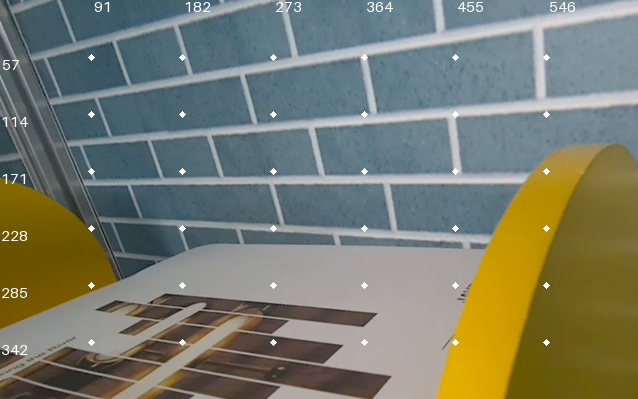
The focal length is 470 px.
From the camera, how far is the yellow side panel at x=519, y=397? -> 6.7 centimetres.
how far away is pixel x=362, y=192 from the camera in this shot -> 39.2 centimetres.
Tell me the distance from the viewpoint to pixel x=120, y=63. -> 55.1 centimetres.
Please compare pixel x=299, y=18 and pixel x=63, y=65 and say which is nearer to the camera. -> Pixel x=299, y=18.
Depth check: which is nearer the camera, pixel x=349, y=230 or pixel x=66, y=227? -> Pixel x=349, y=230.
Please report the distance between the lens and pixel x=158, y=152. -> 55.6 centimetres.
